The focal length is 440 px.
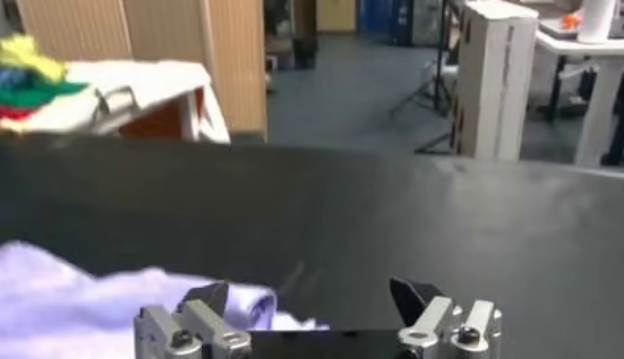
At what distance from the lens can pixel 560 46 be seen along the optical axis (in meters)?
1.128

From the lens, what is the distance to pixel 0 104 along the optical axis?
709 millimetres

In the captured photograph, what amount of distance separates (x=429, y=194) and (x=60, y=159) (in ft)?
1.611

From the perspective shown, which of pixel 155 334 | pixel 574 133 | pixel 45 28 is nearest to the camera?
pixel 155 334

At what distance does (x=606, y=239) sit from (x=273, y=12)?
6246 mm

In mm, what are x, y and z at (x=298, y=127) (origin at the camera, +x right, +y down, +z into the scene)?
(-100, -376, 3158)

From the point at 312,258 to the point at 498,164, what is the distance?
10.62 inches

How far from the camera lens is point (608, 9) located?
3.602ft

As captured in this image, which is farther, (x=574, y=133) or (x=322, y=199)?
(x=574, y=133)

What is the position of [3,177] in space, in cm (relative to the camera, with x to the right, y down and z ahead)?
(-39.9, -0.3, 53.8)

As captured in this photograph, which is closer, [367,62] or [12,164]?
[12,164]

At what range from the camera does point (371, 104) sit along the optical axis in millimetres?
3593

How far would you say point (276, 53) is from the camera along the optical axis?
5.069 meters

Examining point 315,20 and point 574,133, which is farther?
point 315,20

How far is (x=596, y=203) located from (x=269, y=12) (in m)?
6.099

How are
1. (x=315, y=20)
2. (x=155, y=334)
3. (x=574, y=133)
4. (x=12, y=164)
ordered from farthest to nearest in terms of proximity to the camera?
(x=315, y=20) → (x=574, y=133) → (x=12, y=164) → (x=155, y=334)

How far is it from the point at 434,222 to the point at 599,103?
1.129 m

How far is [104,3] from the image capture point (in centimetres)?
217.8

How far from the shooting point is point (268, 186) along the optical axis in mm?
480

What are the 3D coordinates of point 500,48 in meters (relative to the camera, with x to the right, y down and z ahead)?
(0.462, -0.322, 1.091)

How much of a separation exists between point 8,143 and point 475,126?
1.098m

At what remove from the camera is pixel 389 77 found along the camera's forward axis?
14.479 ft

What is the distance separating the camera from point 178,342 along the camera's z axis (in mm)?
146
